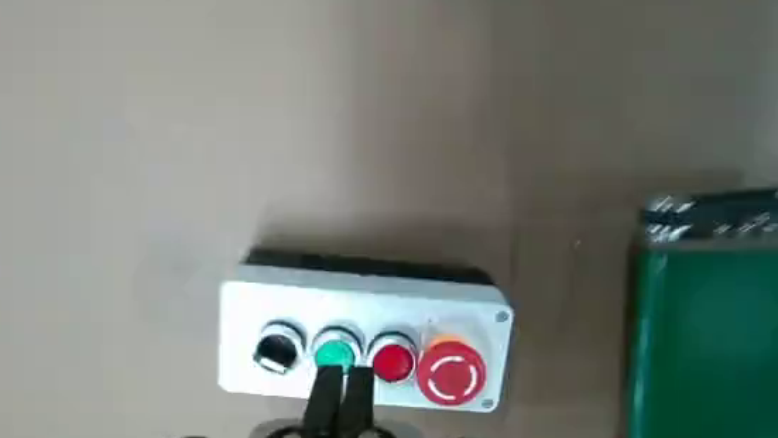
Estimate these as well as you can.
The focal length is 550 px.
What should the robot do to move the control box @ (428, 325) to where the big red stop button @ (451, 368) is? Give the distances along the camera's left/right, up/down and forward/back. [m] Right by 0.011 m, then down by 0.021 m, then back by 0.014 m
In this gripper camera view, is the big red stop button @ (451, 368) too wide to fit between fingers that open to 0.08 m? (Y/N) N
